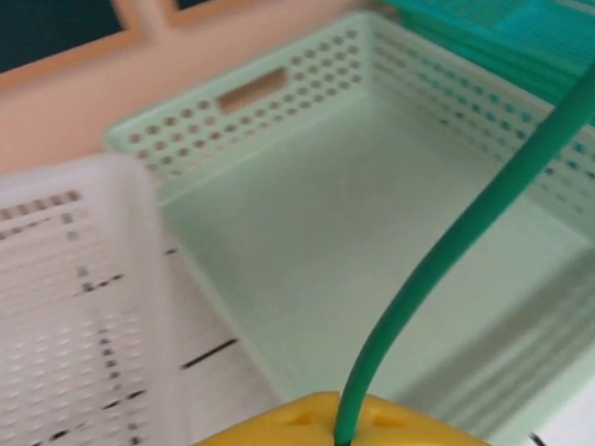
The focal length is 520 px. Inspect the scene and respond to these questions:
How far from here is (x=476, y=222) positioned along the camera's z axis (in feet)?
0.183

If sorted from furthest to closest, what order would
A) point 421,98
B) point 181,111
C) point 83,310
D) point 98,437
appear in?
point 421,98, point 181,111, point 83,310, point 98,437

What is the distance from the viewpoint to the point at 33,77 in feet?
1.392

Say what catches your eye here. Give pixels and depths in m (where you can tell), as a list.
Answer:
- green cable (509, 173)
- green basket (246, 94): 0.438 m

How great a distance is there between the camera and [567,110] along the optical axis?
1.86 inches

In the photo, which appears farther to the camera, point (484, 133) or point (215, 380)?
point (484, 133)

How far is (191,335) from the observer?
0.361m

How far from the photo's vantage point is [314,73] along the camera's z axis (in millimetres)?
462

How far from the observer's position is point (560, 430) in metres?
0.279

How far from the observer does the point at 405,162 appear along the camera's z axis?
1.429 ft

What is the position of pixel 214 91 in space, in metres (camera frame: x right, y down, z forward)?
(-0.065, -0.104, 0.419)

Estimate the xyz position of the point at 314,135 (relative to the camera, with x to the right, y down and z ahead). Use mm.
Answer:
(16, -80, 477)

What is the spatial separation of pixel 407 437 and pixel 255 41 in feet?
1.519

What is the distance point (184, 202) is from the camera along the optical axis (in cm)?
44.4

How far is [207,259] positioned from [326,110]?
187 mm

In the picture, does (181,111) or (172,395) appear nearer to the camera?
(172,395)

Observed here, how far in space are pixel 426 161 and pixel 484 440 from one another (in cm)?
26.7

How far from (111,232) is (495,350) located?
26.2 cm
